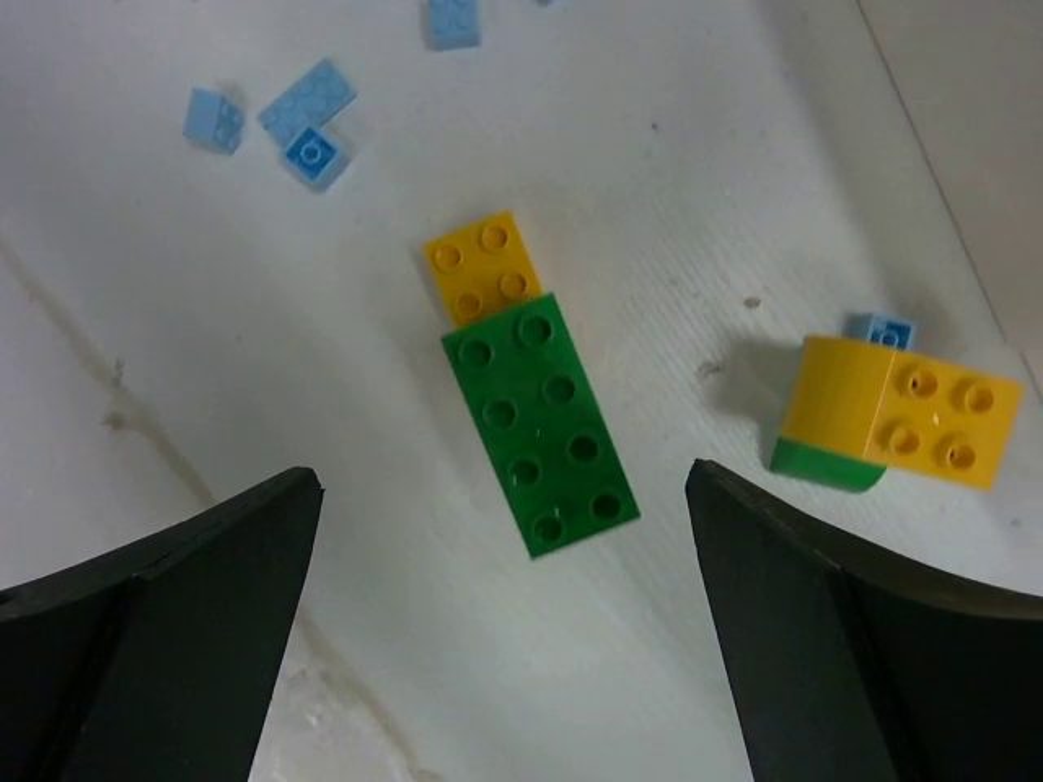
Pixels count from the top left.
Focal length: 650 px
Estimate the green two-by-four brick at <540, 421>'s real width, not how big it looks in the image.
(A) 2.3 inches
(B) 1.2 inches
Answer:
B
Determine the length of the green two-by-four brick at <540, 421>.
(A) 9.3 inches
(B) 4.7 inches
(C) 1.2 inches
(D) 2.4 inches
Answer:
D
Which is at a greater distance from the camera, the yellow square brick at <483, 266> or the green two-by-four brick at <540, 421>?
(A) the yellow square brick
(B) the green two-by-four brick
Answer:
A
